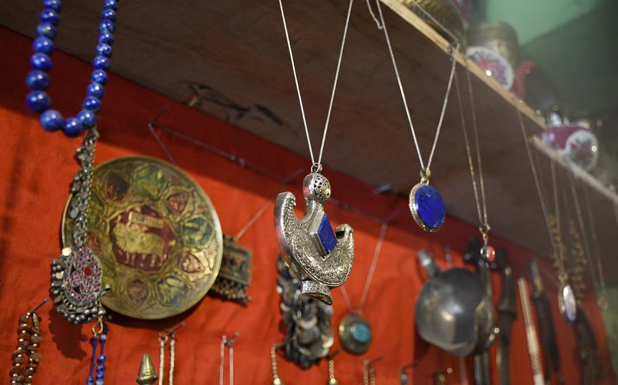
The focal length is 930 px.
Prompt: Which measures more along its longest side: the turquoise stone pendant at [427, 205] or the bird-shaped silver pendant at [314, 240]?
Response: the bird-shaped silver pendant

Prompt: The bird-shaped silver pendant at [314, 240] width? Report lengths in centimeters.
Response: approx. 6.2 centimetres

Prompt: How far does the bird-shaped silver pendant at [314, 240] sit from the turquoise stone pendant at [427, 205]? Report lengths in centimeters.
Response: approx. 13.0 centimetres

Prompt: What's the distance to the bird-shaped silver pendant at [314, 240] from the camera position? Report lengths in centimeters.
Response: approx. 79.1 centimetres

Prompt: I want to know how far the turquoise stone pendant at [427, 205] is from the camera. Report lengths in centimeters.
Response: approx. 86.1 centimetres

